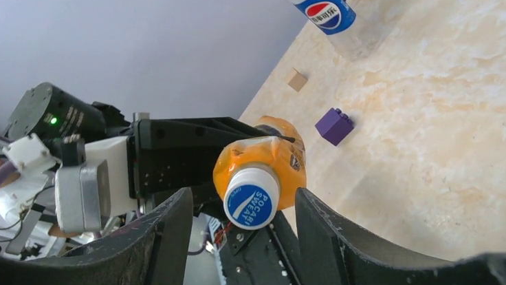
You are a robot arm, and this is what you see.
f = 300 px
lateral gap from the jaws to the white-blue cap:
3 millimetres to the right.
measured depth of the purple cube:
420 millimetres.
forward gap from the gripper tips along the approach axis to the bottle at (259, 169):
30 millimetres.
depth reading for the white-blue cap:
160 millimetres.
the purple cube left or right of hand:
Right.
L/R offset from the jaws to the bottle at (259, 169):
8 millimetres to the right.
